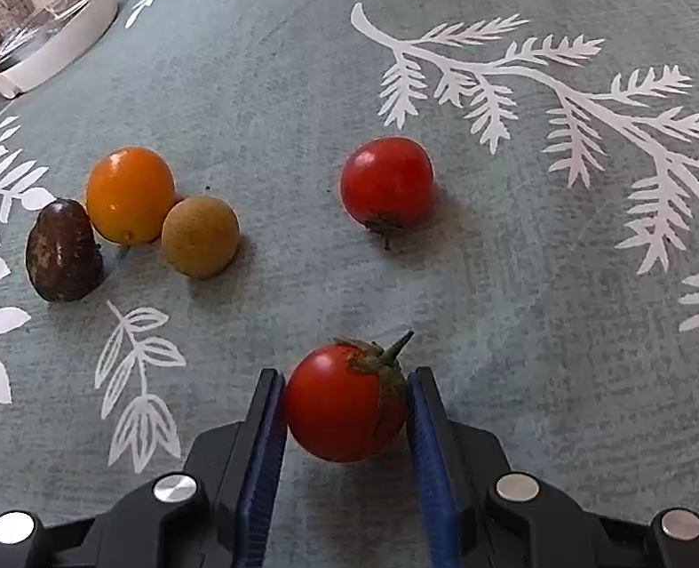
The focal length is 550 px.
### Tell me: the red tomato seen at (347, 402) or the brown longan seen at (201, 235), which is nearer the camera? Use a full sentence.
Between the red tomato seen at (347, 402) and the brown longan seen at (201, 235), the one that comes first in depth is the red tomato.

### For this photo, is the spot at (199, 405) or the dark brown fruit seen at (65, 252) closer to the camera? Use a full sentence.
In the comparison between the spot at (199, 405) and the dark brown fruit seen at (65, 252), the closer to the camera is the spot at (199, 405).

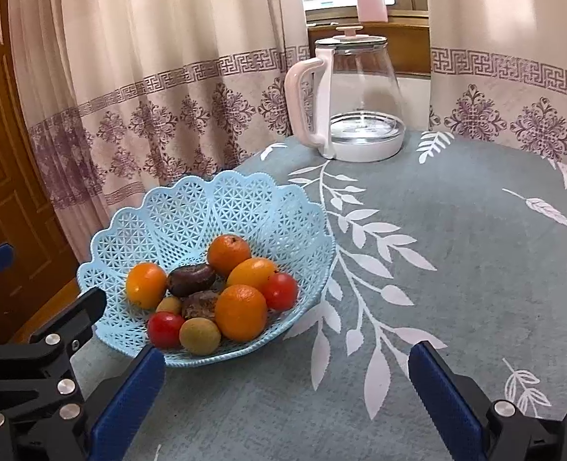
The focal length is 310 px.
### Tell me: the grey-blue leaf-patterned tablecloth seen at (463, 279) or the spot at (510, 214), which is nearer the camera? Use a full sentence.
Between the grey-blue leaf-patterned tablecloth seen at (463, 279) and the spot at (510, 214), the one that comes first in depth is the grey-blue leaf-patterned tablecloth seen at (463, 279).

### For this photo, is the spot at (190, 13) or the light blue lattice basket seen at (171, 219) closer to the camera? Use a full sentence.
In the comparison between the spot at (190, 13) and the light blue lattice basket seen at (171, 219), the closer to the camera is the light blue lattice basket seen at (171, 219).

